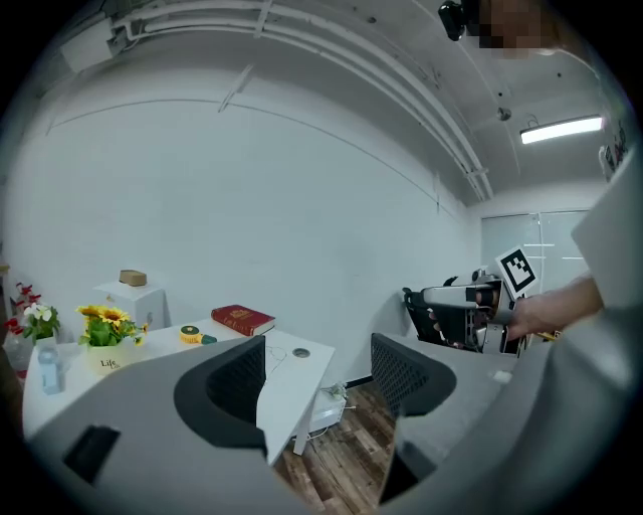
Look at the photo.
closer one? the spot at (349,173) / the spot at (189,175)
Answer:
the spot at (189,175)
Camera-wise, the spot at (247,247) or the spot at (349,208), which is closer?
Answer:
the spot at (247,247)
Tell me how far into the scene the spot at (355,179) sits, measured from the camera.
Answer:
roughly 1.139 m
